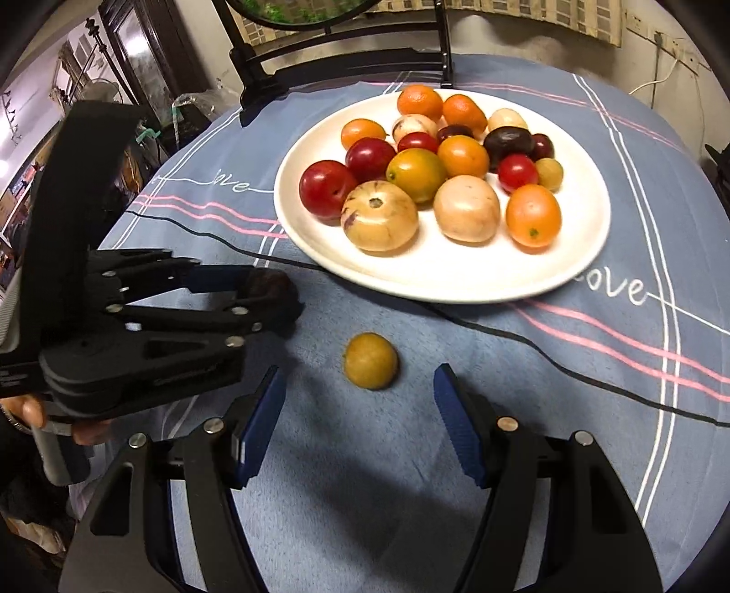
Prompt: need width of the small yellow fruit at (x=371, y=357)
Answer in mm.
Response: 26

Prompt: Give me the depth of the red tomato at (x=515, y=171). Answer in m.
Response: 0.158

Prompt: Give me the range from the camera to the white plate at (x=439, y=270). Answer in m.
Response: 0.158

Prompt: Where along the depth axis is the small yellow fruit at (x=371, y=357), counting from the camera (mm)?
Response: 129

